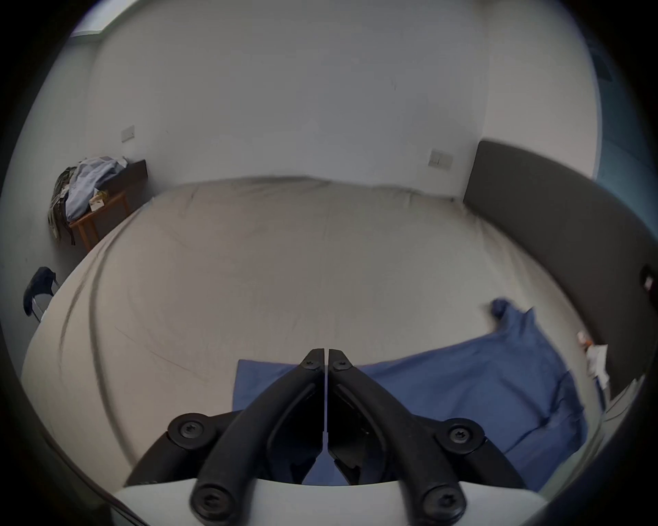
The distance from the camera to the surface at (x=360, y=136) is 92.7 cm.
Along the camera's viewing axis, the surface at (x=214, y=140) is 86.7 cm out.
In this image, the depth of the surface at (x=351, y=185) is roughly 104.6 cm.
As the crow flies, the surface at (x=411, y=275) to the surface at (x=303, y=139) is 92.8 cm.
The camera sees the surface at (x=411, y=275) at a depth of 43.7 cm.
